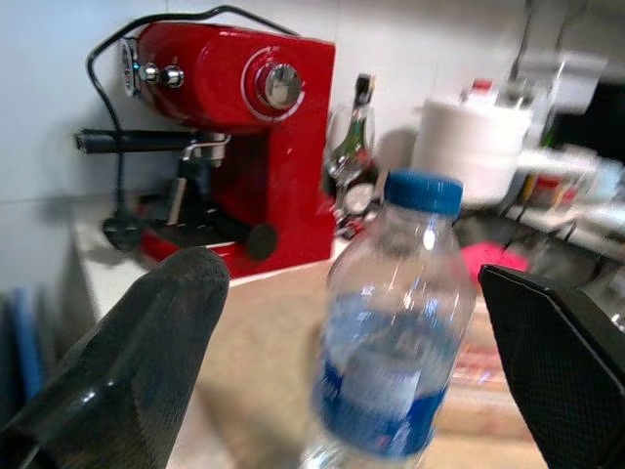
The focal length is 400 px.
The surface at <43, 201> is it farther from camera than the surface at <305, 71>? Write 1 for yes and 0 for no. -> 1
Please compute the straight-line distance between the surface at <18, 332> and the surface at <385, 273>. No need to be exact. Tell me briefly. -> Best guess: 509 mm.
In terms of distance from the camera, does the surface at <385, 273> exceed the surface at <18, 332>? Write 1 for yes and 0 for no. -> 0
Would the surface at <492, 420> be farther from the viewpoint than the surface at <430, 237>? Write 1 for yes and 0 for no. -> 1
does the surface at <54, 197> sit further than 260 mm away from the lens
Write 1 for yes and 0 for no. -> 1
